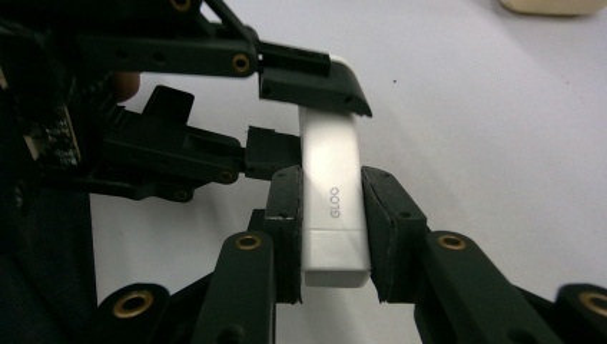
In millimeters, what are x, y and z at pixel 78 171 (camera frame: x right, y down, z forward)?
(-81, 0, 111)

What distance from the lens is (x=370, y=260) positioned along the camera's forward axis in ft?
0.24

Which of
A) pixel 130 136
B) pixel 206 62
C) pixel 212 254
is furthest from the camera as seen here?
pixel 212 254

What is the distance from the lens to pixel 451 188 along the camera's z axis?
0.599ft

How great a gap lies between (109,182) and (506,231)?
0.19 metres

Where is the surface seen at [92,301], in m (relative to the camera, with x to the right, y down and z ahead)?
(-0.110, 0.068, 0.161)

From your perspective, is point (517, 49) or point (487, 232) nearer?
point (487, 232)

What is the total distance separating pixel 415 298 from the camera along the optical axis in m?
0.07

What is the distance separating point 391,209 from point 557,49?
261mm

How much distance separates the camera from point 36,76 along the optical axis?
86mm

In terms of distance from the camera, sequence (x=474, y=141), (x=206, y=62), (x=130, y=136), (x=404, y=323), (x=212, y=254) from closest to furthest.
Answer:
(x=206, y=62) → (x=130, y=136) → (x=404, y=323) → (x=212, y=254) → (x=474, y=141)

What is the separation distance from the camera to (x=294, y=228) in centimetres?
6.5

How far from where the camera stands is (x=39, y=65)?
8.4 cm

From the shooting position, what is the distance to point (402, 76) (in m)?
0.23

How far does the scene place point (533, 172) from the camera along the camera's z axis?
0.607 ft

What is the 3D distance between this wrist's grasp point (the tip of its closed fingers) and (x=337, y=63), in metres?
0.05

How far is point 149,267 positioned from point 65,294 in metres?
0.05

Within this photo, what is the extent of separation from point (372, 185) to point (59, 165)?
107 mm

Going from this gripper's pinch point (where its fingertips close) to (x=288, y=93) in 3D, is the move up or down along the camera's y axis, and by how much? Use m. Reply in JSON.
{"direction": "up", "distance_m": 0.032}

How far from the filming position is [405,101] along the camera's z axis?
21.7cm

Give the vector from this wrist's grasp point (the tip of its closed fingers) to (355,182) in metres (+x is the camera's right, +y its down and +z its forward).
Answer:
(0.005, -0.004, -0.029)

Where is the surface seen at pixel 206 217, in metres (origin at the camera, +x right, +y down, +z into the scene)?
(-0.056, 0.026, 0.181)

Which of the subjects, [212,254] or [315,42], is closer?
[212,254]

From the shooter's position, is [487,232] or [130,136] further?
[487,232]

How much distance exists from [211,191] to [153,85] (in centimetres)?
10.6

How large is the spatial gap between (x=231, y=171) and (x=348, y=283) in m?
0.07

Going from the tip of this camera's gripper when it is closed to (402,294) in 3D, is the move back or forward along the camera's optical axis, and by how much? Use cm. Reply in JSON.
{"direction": "back", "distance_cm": 4.4}
